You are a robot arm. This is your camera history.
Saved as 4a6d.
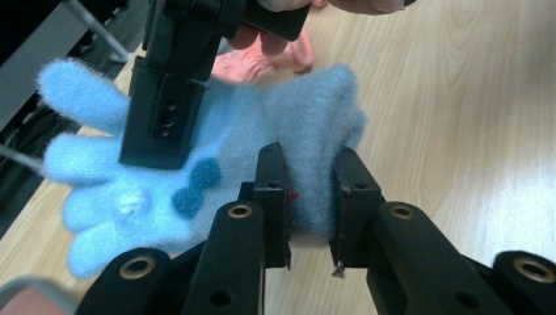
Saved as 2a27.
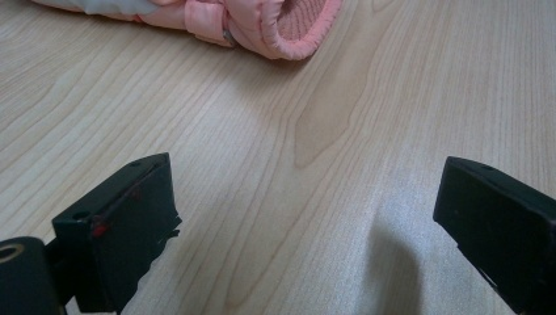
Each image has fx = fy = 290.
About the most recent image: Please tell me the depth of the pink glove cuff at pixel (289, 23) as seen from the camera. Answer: Around 159mm.
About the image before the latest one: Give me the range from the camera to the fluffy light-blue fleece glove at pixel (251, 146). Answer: Around 102mm.
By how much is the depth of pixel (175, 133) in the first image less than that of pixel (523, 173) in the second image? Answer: 25mm.
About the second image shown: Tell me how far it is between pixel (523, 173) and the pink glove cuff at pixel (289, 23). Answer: Around 135mm.
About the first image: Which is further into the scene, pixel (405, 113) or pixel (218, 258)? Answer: Pixel (405, 113).
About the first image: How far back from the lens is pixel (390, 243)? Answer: Around 62mm.
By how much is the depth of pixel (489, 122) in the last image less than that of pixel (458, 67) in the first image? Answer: 127mm.
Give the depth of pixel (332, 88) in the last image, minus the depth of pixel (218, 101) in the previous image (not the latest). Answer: 24mm.
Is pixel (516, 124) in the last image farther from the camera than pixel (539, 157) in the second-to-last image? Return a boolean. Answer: False
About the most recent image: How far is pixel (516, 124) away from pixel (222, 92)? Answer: Around 146mm.
